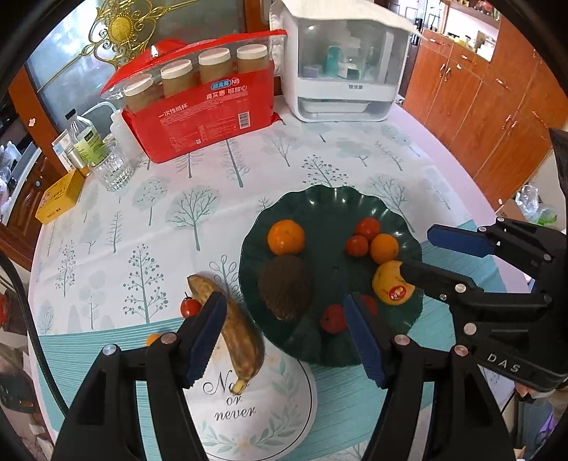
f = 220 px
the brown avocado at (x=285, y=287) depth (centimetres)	21.6
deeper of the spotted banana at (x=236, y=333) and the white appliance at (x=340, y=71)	white appliance
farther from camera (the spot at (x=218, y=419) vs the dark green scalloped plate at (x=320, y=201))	dark green scalloped plate at (x=320, y=201)
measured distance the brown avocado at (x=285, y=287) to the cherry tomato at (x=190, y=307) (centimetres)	11.9
